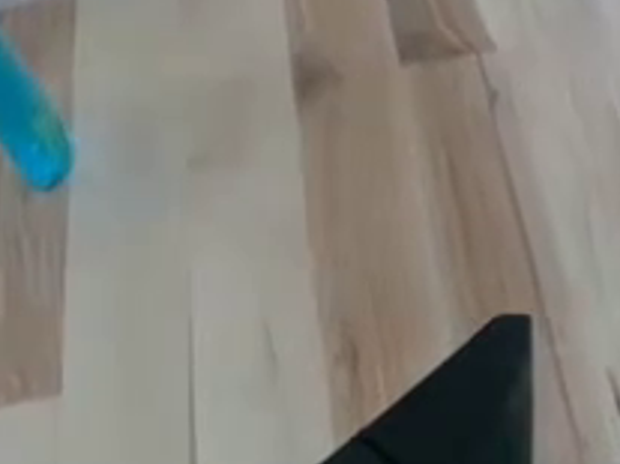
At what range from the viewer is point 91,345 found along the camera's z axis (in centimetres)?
36.3

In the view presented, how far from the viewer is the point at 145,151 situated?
1.318 ft

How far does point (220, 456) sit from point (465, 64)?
0.180m

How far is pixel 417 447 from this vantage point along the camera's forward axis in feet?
0.243

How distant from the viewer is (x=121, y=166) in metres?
0.400

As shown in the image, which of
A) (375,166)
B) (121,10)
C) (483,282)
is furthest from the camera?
(121,10)

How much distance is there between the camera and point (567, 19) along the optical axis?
0.398 meters

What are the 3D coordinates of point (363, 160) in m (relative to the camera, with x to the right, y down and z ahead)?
(0.022, -0.028, 0.381)

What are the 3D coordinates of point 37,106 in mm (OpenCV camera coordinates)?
(-94, -46, 380)

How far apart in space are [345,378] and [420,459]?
10.53 inches

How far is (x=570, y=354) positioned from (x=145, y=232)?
0.163 m

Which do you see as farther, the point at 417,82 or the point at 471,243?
the point at 417,82

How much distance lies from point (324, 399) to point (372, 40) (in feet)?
0.516

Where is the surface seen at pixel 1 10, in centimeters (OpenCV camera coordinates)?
(-12.8, -9.6, 45.3)

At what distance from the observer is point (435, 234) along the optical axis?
35.9 centimetres

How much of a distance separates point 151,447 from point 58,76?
6.65 inches

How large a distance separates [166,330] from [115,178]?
71 millimetres

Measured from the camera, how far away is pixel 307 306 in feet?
1.162

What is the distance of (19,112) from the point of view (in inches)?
14.65

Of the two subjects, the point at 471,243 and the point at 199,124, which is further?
the point at 199,124

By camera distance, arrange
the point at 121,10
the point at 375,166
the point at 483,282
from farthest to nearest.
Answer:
the point at 121,10 → the point at 375,166 → the point at 483,282

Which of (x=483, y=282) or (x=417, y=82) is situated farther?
(x=417, y=82)

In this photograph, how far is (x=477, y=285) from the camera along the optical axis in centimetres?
34.5
